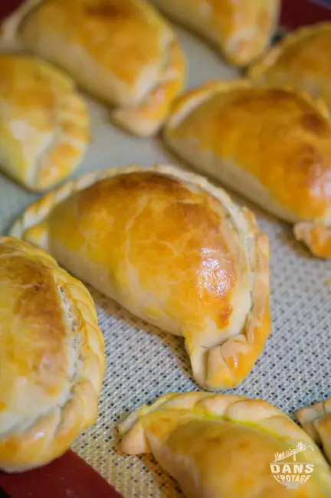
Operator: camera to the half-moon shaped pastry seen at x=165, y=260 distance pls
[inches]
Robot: 14.5 inches
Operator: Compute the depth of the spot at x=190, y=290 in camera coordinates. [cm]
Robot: 36.6 centimeters
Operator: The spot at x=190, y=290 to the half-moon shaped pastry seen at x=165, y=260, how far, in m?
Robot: 0.017 meters
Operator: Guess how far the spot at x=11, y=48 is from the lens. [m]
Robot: 0.481 meters
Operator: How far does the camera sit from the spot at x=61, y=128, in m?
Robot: 0.441 meters
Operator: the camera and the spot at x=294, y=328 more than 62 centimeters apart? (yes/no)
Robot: No
